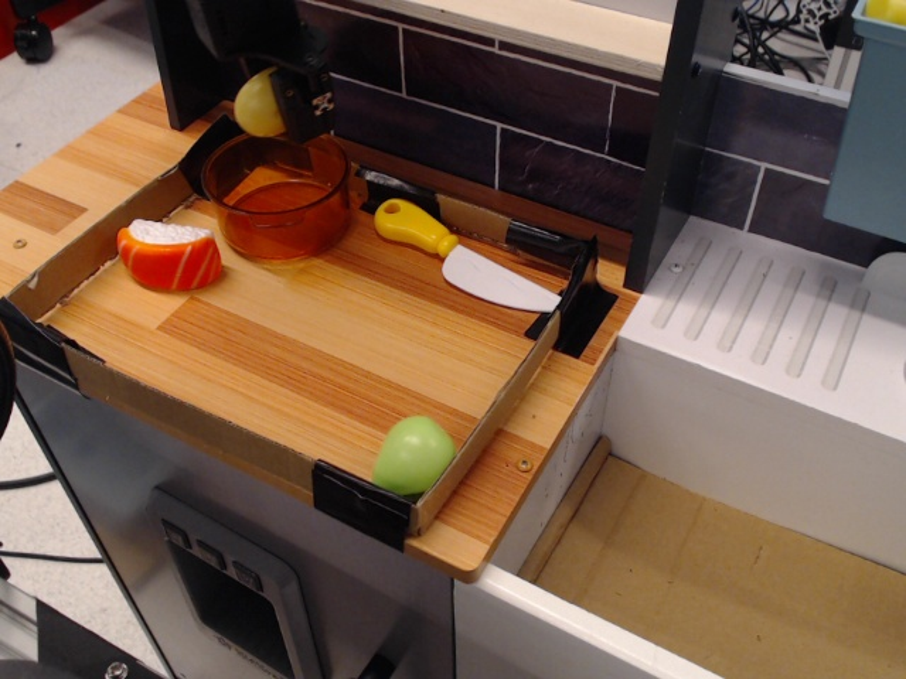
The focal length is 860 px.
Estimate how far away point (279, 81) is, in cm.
44.9
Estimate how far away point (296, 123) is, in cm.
46.9
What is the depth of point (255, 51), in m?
0.441
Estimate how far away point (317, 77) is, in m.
0.453
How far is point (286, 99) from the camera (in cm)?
45.2
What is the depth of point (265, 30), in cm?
44.1
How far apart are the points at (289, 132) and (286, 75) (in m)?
0.033
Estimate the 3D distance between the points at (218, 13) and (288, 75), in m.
0.046
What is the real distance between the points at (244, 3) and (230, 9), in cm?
0.8
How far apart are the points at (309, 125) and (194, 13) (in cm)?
8.3
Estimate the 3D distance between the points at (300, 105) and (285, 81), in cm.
1.6
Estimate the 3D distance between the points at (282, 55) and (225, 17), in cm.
3.2
